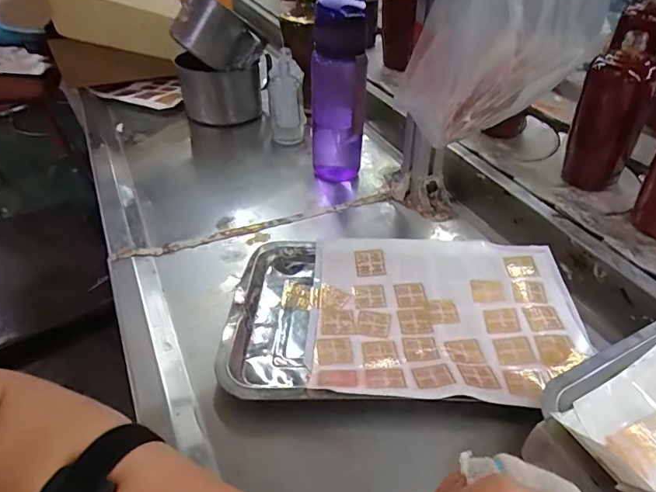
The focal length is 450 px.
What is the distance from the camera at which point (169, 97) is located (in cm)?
82.9

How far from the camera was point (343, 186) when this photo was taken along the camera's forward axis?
659 mm

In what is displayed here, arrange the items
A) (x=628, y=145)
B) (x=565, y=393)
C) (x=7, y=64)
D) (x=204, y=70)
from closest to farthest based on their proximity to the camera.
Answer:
(x=565, y=393)
(x=628, y=145)
(x=204, y=70)
(x=7, y=64)

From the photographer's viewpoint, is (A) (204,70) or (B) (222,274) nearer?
(B) (222,274)

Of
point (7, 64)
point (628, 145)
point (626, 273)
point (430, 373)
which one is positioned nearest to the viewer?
point (430, 373)

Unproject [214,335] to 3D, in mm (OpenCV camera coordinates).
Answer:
(-104, 85, 434)

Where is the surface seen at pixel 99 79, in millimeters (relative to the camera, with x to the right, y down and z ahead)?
(-422, -310, 906)

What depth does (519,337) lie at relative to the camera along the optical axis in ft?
1.374

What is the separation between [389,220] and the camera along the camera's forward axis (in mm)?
597

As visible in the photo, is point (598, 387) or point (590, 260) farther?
point (590, 260)

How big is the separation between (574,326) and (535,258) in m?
0.101

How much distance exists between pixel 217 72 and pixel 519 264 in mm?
553

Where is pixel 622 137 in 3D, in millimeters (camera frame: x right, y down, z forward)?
(372, -137, 543)

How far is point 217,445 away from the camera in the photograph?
0.359m

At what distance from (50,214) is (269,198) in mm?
1142

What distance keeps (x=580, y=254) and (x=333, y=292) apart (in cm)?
28.3

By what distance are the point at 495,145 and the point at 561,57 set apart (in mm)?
317

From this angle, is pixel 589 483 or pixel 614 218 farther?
pixel 614 218

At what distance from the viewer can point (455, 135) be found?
1.467ft

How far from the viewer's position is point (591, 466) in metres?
0.267

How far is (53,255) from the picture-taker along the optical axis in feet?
5.102

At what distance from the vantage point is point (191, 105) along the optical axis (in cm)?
81.8

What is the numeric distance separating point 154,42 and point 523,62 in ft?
2.223
